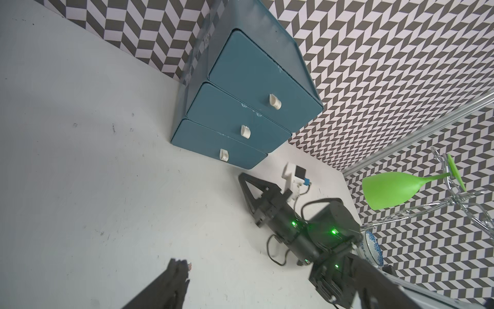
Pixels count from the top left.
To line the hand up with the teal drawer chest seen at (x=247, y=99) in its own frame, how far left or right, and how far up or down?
left 1.7 cm / up 5.0 cm
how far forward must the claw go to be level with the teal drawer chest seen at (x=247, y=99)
around 22.1 cm
